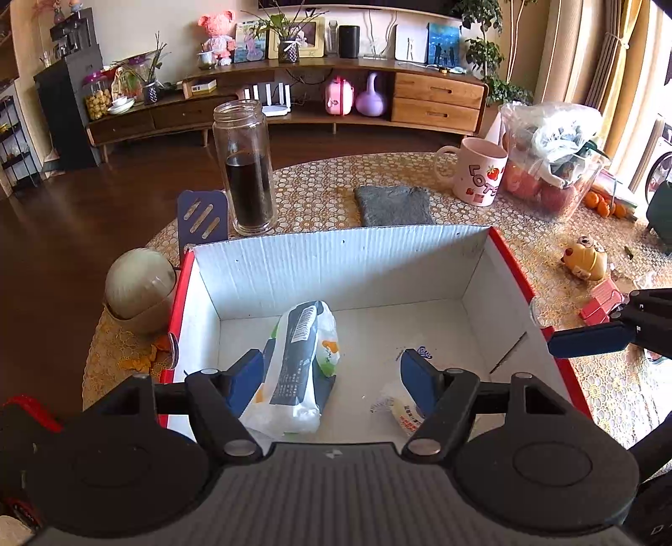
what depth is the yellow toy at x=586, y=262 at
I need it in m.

0.339 m

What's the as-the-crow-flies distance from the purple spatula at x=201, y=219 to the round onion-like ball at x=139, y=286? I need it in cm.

8.9 cm

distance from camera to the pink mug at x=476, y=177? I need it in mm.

431 mm

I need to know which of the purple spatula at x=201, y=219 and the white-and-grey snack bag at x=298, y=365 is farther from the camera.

the purple spatula

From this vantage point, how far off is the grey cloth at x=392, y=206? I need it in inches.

17.3 in

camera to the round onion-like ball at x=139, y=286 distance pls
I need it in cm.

25.9 cm

